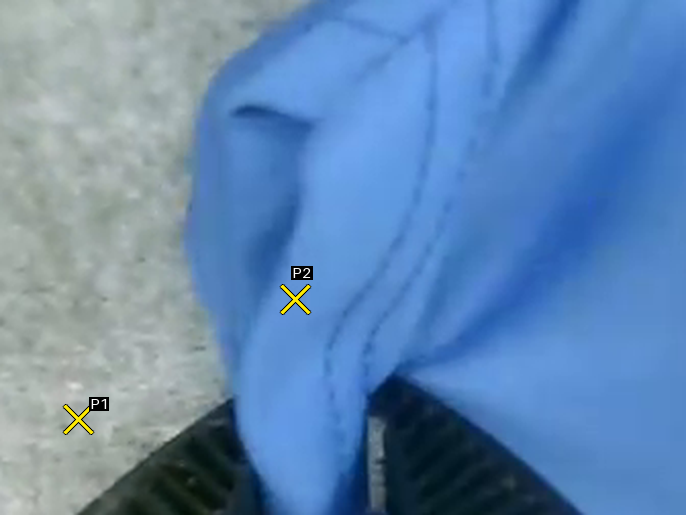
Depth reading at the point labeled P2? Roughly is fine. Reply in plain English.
It's about 0.11 meters away.
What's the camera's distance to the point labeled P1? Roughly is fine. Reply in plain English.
0.12 meters.
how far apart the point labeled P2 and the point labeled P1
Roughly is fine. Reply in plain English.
It's about 0.04 meters.
